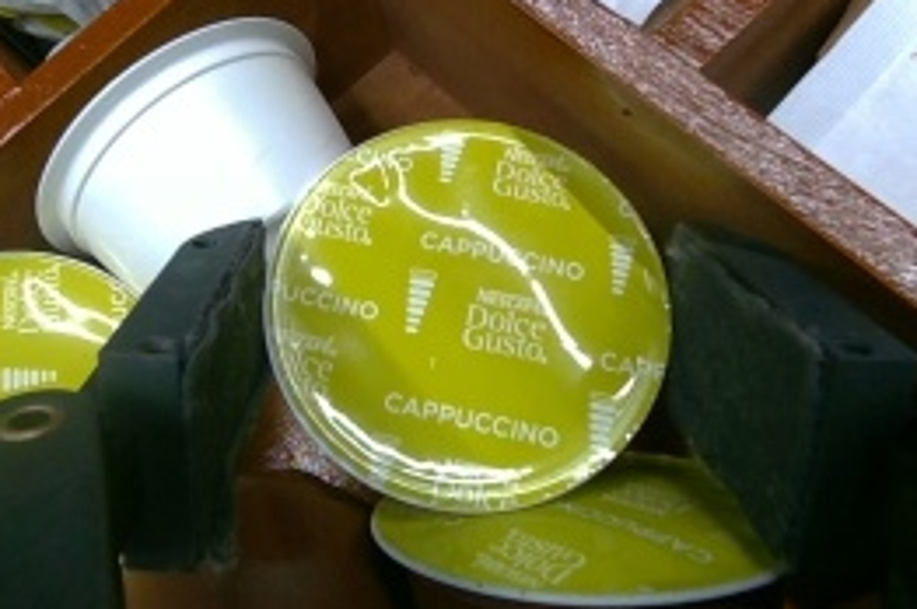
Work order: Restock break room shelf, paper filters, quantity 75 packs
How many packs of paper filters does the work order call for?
75 packs
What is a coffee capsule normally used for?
Making a drink in a coffee machine
Tell me if the cappuccino capsule at (463, 313) would slide into a 8 cm opening without touching the sides. Return a boolean.
True
closest to cam between the cappuccino capsule at (463, 313) and the white capsule at (183, 148)?
cappuccino capsule
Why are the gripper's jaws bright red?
They aren't red; the jaws are dark, close to black.
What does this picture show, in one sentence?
A gripper's two dark jaws are on either side of a round, green-lidded coffee capsule, with more capsules around it in a brown wooden compartment.
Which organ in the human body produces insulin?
The pancreas
